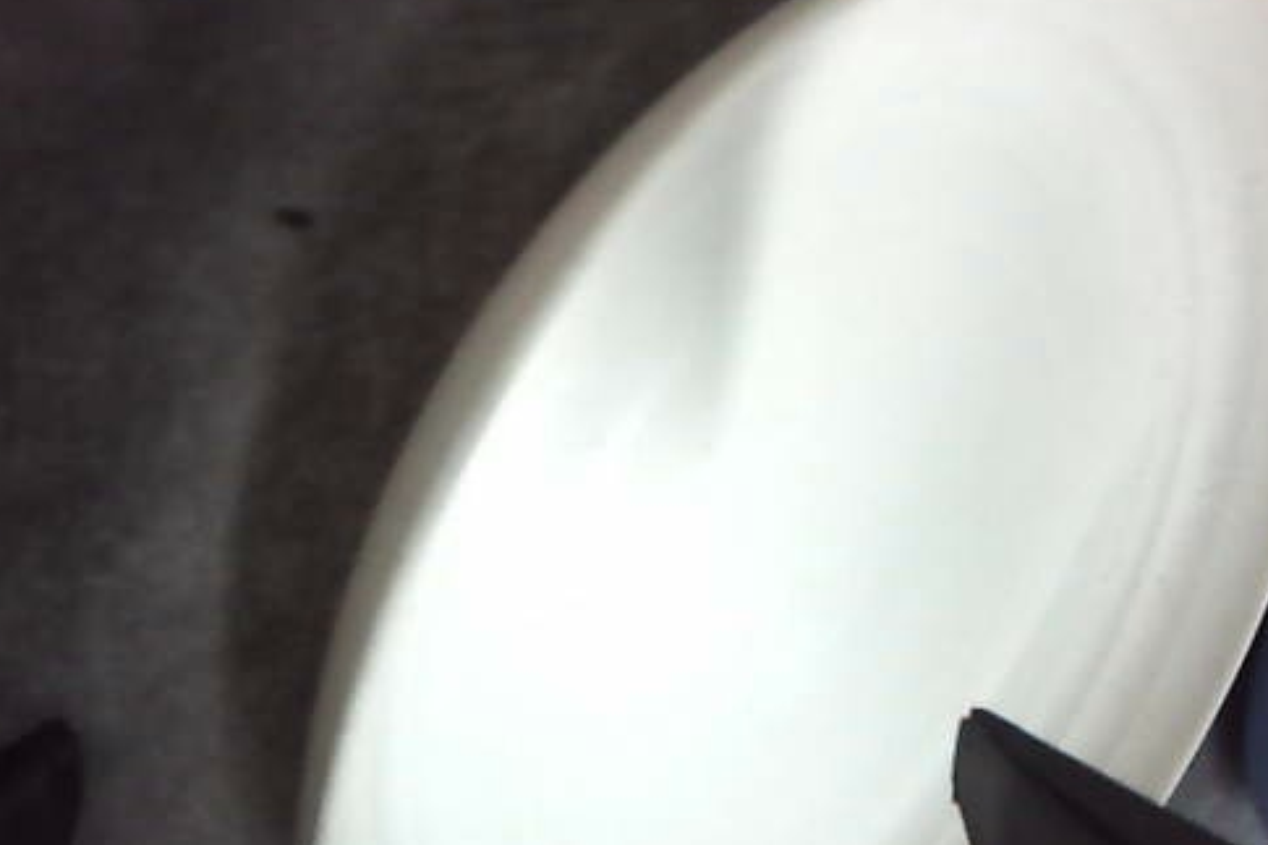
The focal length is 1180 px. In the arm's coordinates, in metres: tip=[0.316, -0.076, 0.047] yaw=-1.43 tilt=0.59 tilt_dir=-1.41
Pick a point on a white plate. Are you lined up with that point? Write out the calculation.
White plate: pixel (895, 398)
Spot straight below the gripper: (413, 653)
Error right in the picture ≈ 0.087 m
Error up in the picture ≈ 0.016 m
Picture right, in the arm's axes = (cos(yaw), sin(yaw)) = (cos(-1.43), sin(-1.43)) = (0.140, -0.990)
Picture up, in the arm's axes = (-sin(yaw), cos(yaw)) = (0.990, 0.140)
Move = error right · picture right + error up · picture up = 0.087 · (0.140, -0.990) + 0.016 · (0.990, 0.140) = (0.028, -0.084) m
Goal = tip + move = (0.316, -0.076) + (0.028, -0.084) = (0.344, -0.160) m
Length of the move = √(0.028² + (-0.084)²) = 0.089 m
Lined up (within 0.02 m)? 0.089 ≥ 0.02, so no
